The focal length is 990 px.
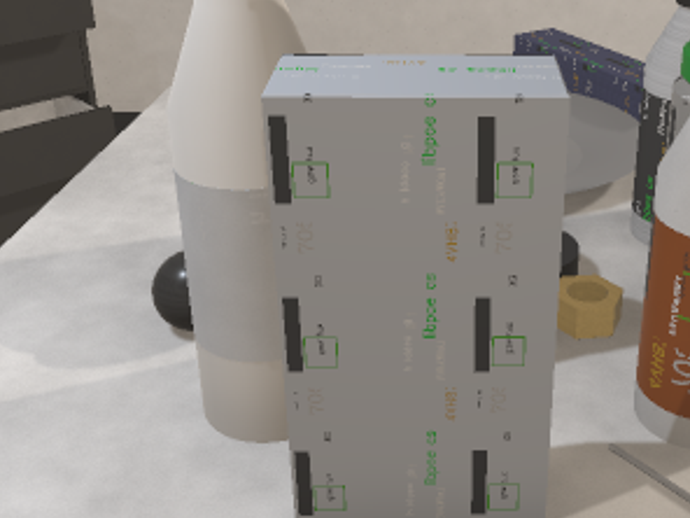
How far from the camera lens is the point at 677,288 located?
0.374m

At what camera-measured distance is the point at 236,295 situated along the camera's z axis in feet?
1.279

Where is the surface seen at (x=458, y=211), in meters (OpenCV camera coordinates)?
(0.034, -0.014, 0.297)

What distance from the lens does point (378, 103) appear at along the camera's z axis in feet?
0.927

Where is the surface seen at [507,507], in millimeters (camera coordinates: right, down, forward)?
(57, 87, 350)

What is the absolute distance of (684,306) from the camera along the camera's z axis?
375 mm

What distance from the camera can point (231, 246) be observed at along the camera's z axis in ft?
1.246

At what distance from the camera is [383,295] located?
0.313 meters

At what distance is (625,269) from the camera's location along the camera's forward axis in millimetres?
534

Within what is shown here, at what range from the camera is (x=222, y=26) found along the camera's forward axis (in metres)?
0.352
